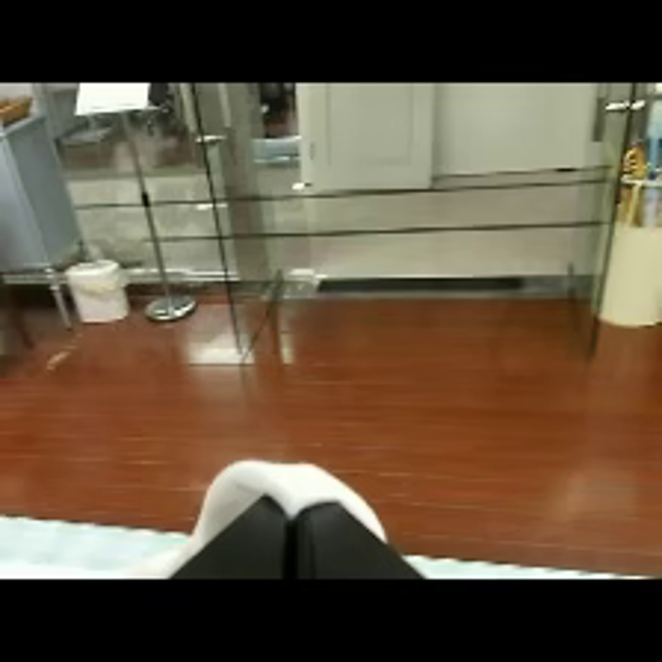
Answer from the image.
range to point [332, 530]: 15.6 cm.
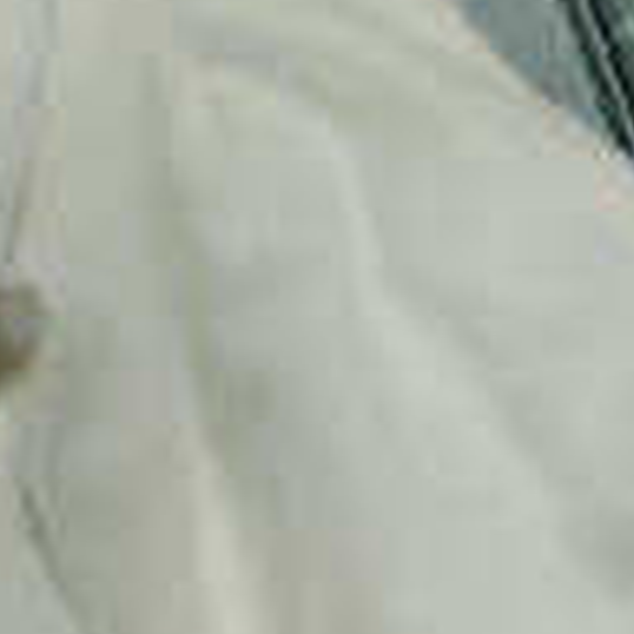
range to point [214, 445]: 29.5 cm.
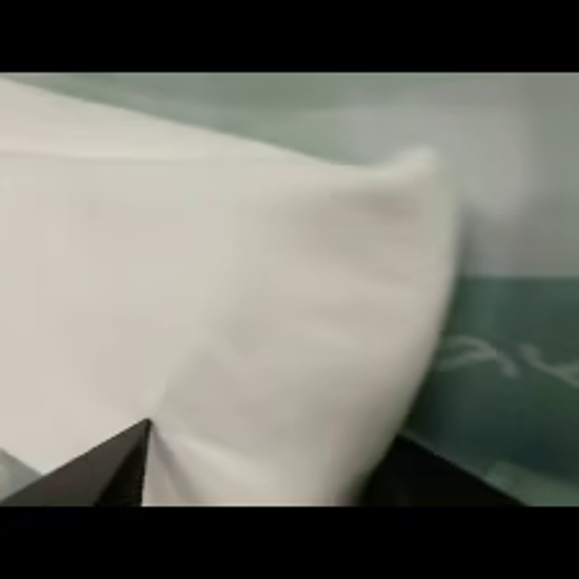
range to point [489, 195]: 11.8 cm.
